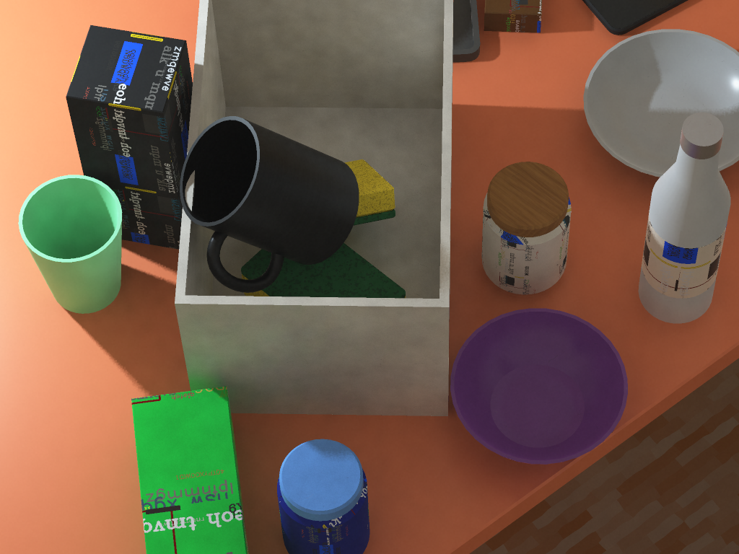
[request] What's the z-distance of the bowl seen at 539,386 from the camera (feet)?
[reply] Around 6.2 feet
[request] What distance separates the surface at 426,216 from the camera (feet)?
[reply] Around 6.5 feet
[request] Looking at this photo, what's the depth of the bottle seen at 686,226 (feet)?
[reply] Around 5.9 feet
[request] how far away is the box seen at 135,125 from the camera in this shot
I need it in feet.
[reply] Around 6.0 feet
